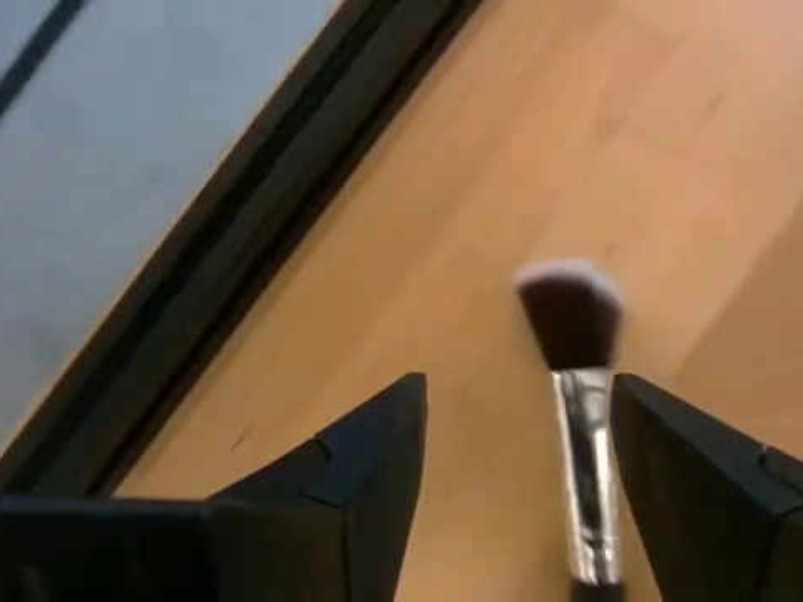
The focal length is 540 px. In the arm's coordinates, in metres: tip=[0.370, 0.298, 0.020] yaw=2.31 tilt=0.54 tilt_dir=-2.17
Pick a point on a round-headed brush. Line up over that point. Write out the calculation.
Round-headed brush: at (581, 417)
Where the gripper would land: (518, 400)
Offset right in the picture ≈ 0.014 m
Offset up in the picture ≈ -0.004 m
Picture right, in the arm's axes = (cos(yaw), sin(yaw)) = (cos(2.31), sin(2.31)) = (-0.674, 0.739)
Picture up, in the arm's axes = (-sin(yaw), cos(yaw)) = (-0.739, -0.674)
Move = offset right · picture right + offset up · picture up = 0.014 · (-0.674, 0.739) + (-0.004) · (-0.739, -0.674) = (-0.006, 0.013) m
New position = tip + move = (0.370, 0.298) + (-0.006, 0.013) = (0.364, 0.311) m
Length of the move = √((-0.006)² + 0.013²) = 0.014 m
Lined up before moving (within 0.02 m)? 0.014 < 0.02, so yes
